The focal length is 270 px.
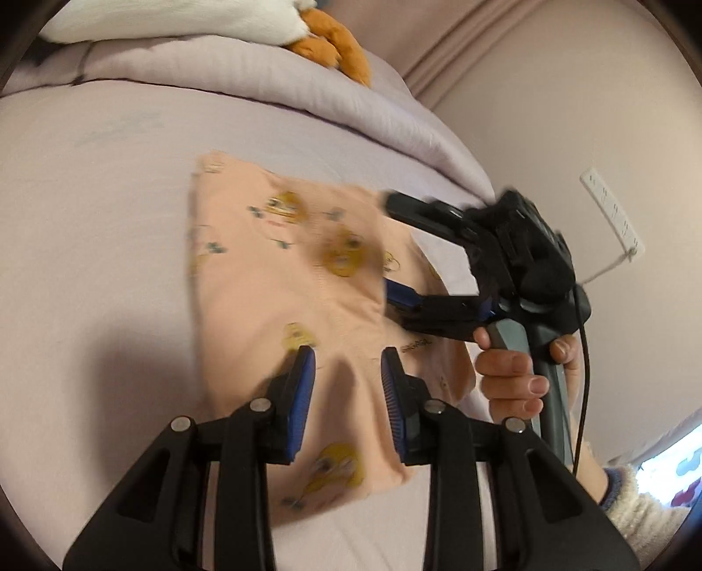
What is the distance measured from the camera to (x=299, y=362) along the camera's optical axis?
10.0 centimetres

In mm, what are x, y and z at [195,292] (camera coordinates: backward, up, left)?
(-145, -3, 97)

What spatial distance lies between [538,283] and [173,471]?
0.633 feet

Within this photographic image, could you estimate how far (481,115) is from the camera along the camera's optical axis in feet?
3.609

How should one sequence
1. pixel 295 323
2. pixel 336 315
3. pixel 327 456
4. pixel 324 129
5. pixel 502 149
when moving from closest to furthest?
1. pixel 327 456
2. pixel 295 323
3. pixel 336 315
4. pixel 324 129
5. pixel 502 149

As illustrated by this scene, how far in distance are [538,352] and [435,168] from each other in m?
0.579

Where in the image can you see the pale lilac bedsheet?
[101,246]

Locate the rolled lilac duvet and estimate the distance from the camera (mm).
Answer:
[272, 84], 296 mm

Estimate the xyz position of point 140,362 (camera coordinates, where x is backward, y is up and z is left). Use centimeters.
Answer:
(-10.5, -4.0, 11.1)

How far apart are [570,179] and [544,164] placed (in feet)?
0.482

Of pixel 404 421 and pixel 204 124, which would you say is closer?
pixel 404 421

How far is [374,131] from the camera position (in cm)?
43.4

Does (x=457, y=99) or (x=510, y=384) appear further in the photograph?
(x=457, y=99)

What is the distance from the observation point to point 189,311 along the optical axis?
137 mm

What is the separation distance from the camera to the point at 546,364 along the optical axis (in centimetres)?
13.9

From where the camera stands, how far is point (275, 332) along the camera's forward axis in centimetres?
12.5

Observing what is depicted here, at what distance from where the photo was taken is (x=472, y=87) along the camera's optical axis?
1089mm

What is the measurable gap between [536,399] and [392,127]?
1.604 feet

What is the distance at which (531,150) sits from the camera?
0.951 m
